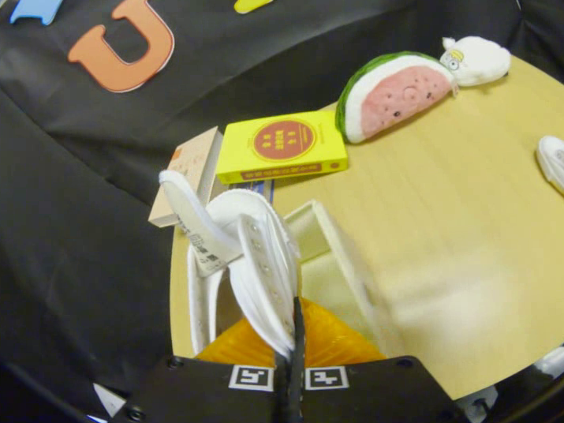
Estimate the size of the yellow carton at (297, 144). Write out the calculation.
Physical size ≈ 26.0 cm
Edge pixels: (220, 154), (341, 139)
Apparent size = √((341 − 220)² + (154 − 139)²) = 122 px
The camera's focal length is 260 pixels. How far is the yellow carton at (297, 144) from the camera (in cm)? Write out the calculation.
Depth = focal length × physical size / apparent size = 260 × 26.0 / 122 = 55.4 cm
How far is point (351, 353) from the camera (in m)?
0.082
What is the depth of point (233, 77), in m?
0.647
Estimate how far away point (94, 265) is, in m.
0.571
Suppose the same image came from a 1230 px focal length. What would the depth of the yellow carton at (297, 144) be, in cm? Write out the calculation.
Depth = focal length × physical size / apparent size = 1230 × 26.0 / 122 = 262.1 cm
